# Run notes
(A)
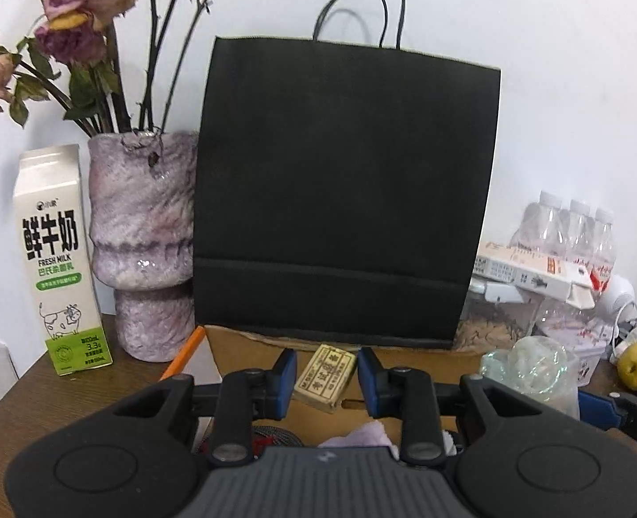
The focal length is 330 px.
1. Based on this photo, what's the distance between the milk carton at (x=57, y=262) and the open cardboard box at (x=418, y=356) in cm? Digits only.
35.1
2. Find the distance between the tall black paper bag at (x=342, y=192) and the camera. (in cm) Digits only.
26.8
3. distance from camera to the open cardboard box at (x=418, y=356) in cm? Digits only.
27.7
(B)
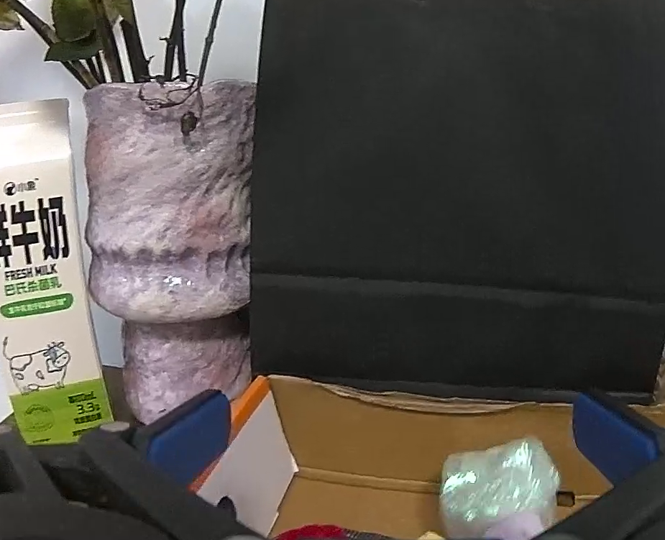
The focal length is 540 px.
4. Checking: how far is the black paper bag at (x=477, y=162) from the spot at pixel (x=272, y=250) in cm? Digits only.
12.8
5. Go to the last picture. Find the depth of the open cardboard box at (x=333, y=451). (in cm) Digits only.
31.4
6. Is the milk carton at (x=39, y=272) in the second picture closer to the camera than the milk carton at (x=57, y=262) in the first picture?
no
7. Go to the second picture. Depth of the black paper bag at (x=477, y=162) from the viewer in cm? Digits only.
28.0
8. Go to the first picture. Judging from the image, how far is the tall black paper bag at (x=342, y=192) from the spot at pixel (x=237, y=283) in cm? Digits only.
12.2
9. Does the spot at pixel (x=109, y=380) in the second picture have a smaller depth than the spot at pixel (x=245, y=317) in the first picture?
no
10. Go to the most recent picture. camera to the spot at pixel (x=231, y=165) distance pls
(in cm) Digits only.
32.1
